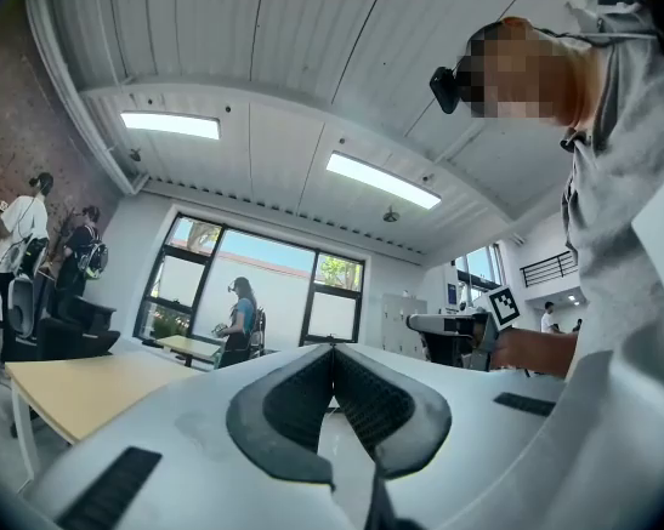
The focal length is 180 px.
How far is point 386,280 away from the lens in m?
3.231

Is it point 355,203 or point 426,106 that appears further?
point 355,203

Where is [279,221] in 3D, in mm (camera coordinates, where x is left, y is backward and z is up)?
(819, -2757, 685)

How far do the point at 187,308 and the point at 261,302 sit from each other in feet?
3.840

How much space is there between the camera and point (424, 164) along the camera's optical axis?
142.2 centimetres

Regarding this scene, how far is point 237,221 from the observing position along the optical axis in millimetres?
2646

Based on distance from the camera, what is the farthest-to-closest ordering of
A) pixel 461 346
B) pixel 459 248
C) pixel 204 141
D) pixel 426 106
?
pixel 459 248
pixel 204 141
pixel 426 106
pixel 461 346

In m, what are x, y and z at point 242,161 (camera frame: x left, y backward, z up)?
(1.072, -1.861, 1.227)

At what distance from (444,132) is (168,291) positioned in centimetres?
404.2

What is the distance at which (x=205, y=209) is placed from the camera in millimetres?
2470

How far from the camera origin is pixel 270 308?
9.032ft

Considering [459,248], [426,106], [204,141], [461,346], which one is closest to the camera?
[461,346]

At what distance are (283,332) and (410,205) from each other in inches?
102.97

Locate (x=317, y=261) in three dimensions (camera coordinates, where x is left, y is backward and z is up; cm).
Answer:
(25.4, -318.6, 6.3)

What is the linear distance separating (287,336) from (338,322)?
0.866m

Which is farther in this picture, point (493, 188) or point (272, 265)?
point (272, 265)

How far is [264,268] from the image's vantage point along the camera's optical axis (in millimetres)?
2899

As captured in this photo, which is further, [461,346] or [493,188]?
[493,188]

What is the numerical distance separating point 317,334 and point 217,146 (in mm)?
2941

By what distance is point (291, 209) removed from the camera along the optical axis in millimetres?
2701

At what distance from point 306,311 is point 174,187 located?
9.831 ft

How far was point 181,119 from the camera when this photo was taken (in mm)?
979

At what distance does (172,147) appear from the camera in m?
1.596
